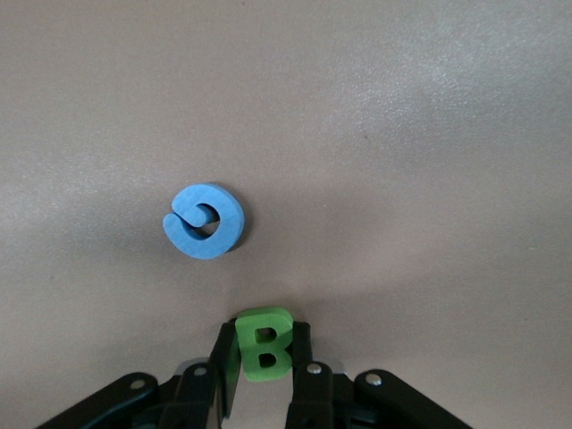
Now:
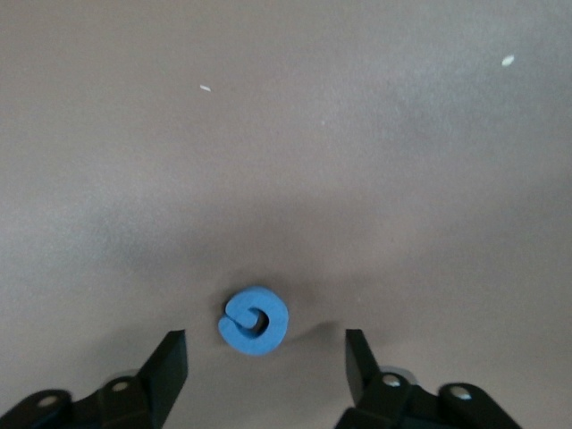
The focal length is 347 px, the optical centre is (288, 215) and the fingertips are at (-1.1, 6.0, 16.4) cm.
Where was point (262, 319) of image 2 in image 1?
[212, 220]
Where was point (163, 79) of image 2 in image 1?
out of view
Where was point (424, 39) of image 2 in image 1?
out of view
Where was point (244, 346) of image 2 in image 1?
[191, 247]
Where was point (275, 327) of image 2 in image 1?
[227, 228]
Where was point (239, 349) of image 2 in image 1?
[186, 250]
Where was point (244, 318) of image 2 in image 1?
[192, 215]
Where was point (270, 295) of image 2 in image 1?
[224, 192]
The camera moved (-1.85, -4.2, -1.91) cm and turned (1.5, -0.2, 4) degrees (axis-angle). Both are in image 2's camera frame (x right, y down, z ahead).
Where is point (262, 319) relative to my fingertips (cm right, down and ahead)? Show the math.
In image 1: (212, 220)
Lens distortion: small
Without the rotation = (212, 220) rotated by (-1.5, 0.2, -4) degrees = (214, 234)
Parallax in y = 234 - 319 = -85 px
Pixels from centre = 234 - 215 = 19 px
Depth = (focal length * move down - pixels from centre * move ahead) / parallax = (347 * (-4.2) - 19 * (-1.91)) / (-85) = (-1457.4 - (-36.29)) / (-85) = -1421.11 / (-85) = 16.7 cm
Right of the camera = (x - centre x) * depth / focal length = (262 - 288) * 16.7 / 347 = -1.3 cm
Down from the camera = (y - centre y) * depth / focal length = (319 - 215) * 16.7 / 347 = 5.0 cm
Offset = (right, down, depth) - fingertips = (-1.3, 5.0, 16.7) - (-1.1, 6.0, 16.4) = (-0.2, -1.0, 0.3) cm
If I closed now, would that point be between the fingertips? yes
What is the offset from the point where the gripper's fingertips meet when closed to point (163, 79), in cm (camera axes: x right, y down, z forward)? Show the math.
In image 1: out of view, so can't triangulate
Depth ~ 15.8 cm
Right of the camera = (x - centre x) * depth / focal length = (163 - 288) * 15.8 / 347 = -5.7 cm
Down from the camera = (y - centre y) * depth / focal length = (79 - 215) * 15.8 / 347 = -6.2 cm
Offset = (right, down, depth) - fingertips = (-5.7, -6.2, 15.8) - (-1.1, 6.0, 16.4) = (-4.6, -12.2, -0.6) cm
If I closed now, would that point be between the fingertips? no
